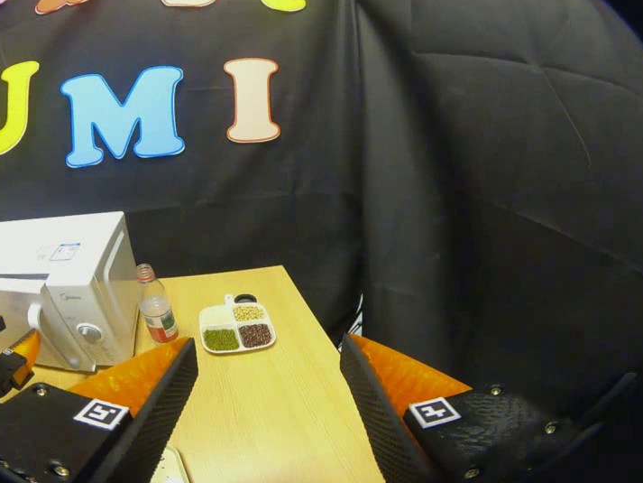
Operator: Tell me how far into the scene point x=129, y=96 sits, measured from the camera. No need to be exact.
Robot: 0.56 metres
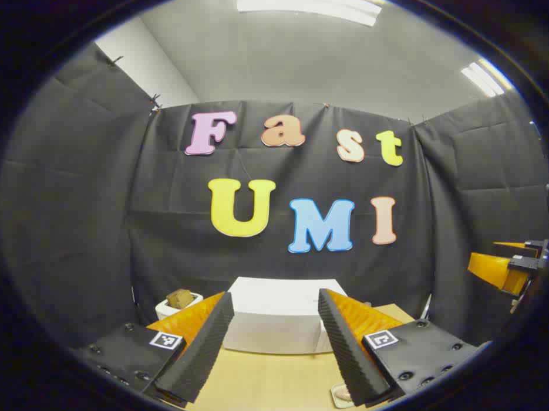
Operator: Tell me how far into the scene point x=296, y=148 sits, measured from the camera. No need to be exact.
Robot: 1.07 metres
